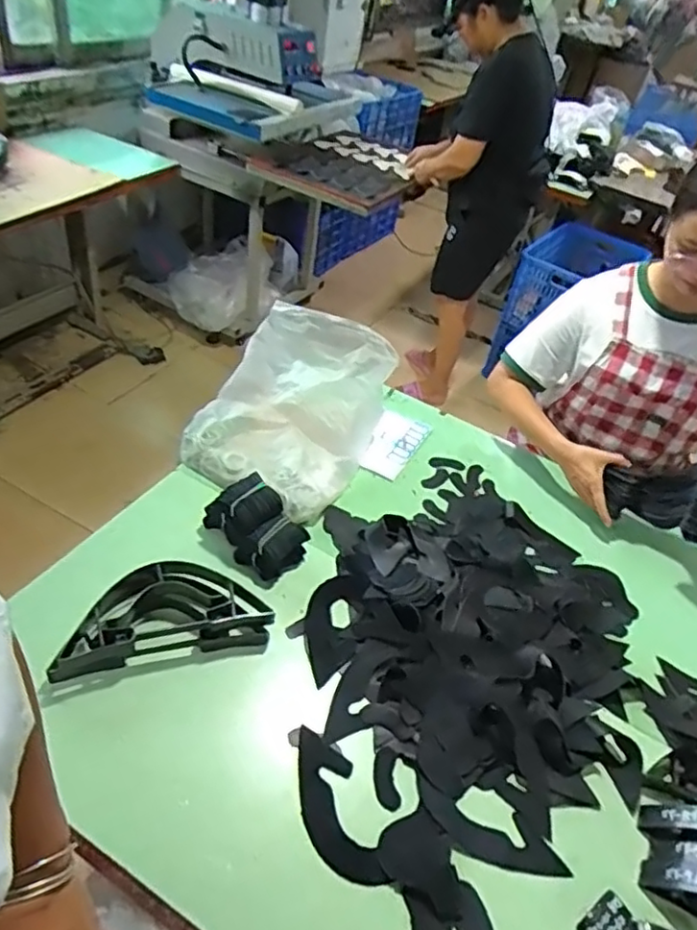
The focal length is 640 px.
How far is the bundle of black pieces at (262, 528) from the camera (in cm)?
104.7
